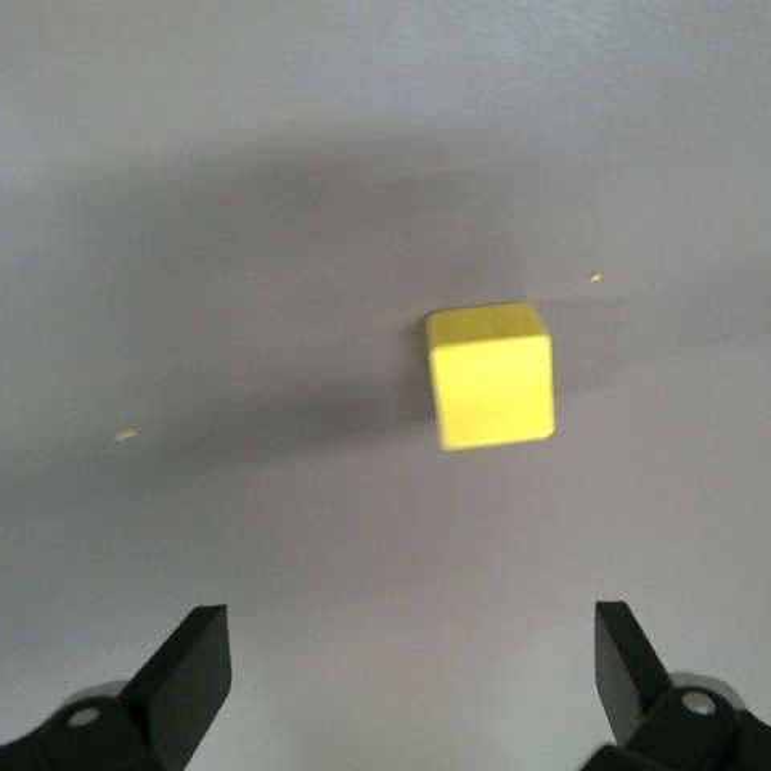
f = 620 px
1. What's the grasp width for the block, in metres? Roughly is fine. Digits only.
0.05
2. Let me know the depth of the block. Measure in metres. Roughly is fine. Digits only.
0.26
